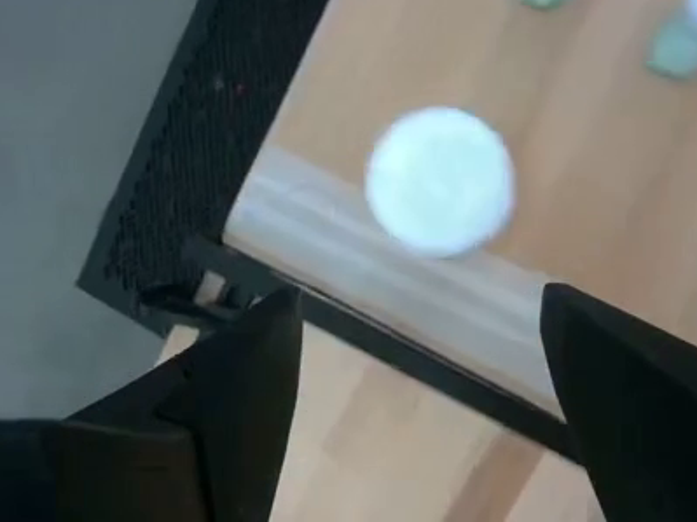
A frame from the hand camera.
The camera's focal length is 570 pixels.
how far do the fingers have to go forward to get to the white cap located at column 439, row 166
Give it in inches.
Something like 2.8 in.

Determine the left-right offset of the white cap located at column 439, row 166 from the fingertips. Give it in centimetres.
1.1 cm to the right to line up with the white cap located at column 439, row 166.

